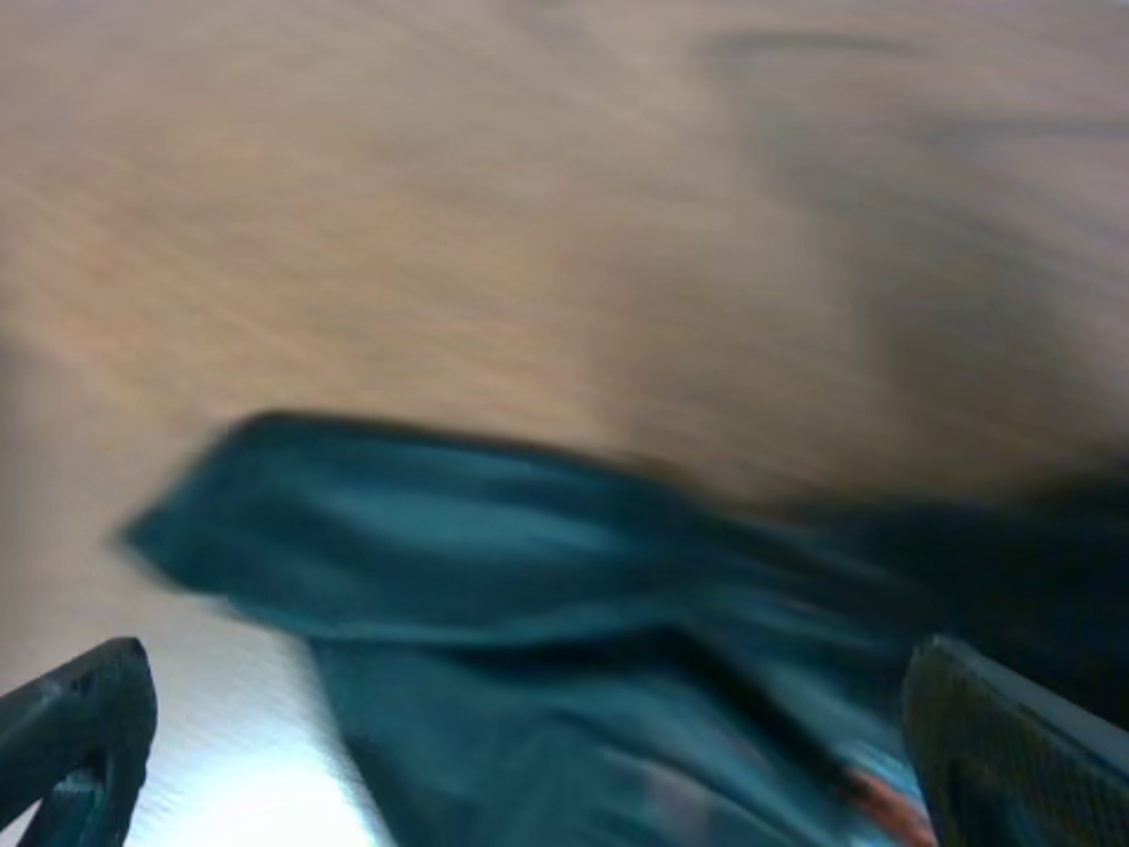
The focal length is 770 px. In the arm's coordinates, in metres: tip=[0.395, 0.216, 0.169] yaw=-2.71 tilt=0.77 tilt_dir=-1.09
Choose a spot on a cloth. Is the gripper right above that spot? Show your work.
Cloth: pixel (610, 655)
Going straight down, the gripper lands at: (549, 694)
Offset right in the picture ≈ 0.021 m
Offset up in the picture ≈ 0.012 m
Picture right, in the arm's axes = (cos(yaw), sin(yaw)) = (cos(-2.71), sin(-2.71)) = (-0.908, -0.418)
Picture up, in the arm's axes = (-sin(yaw), cos(yaw)) = (0.418, -0.908)
Move = offset right × picture right + offset up × picture up = 0.021 × (-0.908, -0.418) + 0.012 × (0.418, -0.908) = (-0.014, -0.020) m
New position = tip + move = (0.395, 0.216) + (-0.014, -0.020) = (0.381, 0.196) m
Distance to move = √((-0.014)² + (-0.020)²) = 0.024 m
Lined up (within 0.02 m)? 0.024 ≥ 0.02, so no
